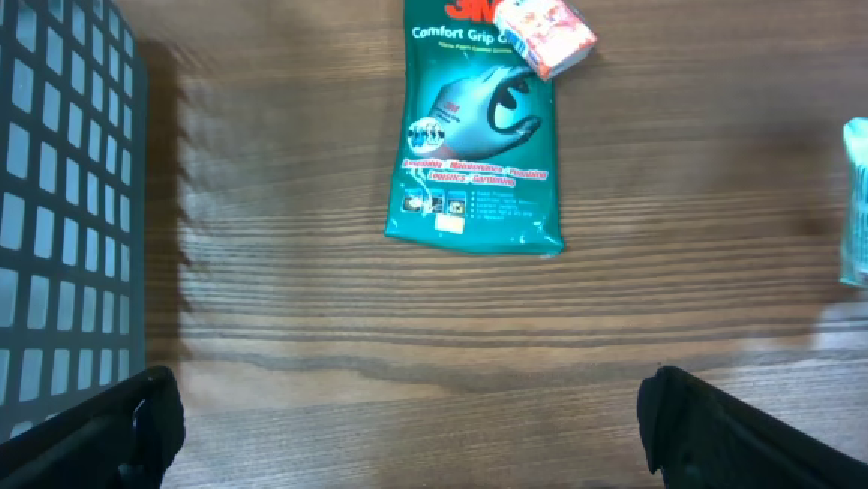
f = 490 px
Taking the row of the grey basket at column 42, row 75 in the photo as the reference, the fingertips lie below it.
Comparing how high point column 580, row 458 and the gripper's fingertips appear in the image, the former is lower.
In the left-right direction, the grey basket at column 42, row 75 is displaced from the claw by 20.6 cm left.
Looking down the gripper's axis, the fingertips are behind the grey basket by 20.1 cm.
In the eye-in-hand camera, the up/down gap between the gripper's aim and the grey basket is 2.7 cm up.
